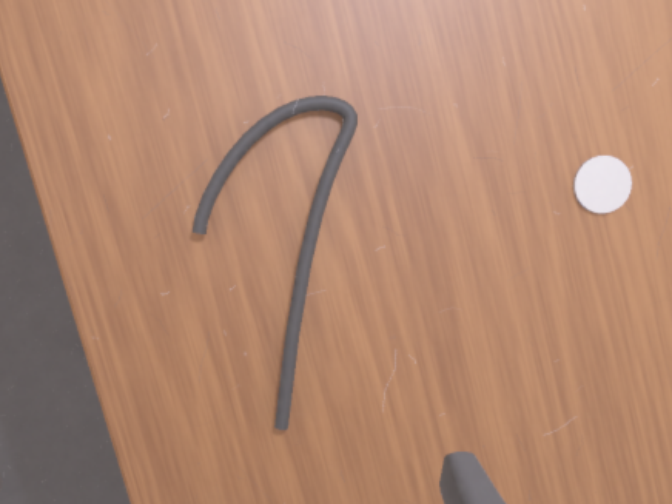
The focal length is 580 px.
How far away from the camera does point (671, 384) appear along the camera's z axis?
280mm

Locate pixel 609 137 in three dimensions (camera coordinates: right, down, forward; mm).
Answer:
(117, -49, 267)

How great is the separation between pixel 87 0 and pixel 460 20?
0.514 feet

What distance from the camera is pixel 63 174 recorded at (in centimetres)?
23.8

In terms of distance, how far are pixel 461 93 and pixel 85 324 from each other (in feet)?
0.625

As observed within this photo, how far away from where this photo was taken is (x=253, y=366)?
0.255 metres

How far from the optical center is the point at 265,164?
0.817 ft

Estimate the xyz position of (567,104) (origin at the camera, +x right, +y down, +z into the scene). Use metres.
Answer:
(0.098, -0.064, 0.264)

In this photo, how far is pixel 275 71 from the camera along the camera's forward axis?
0.247 metres

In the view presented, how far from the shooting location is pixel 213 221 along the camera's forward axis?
0.248m

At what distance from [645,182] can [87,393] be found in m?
0.837

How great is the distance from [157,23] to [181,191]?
0.070 m

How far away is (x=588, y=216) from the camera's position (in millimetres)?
269

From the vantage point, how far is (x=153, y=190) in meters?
0.244

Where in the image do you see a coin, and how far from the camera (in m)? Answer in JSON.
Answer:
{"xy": [601, 184], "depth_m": 0.267}
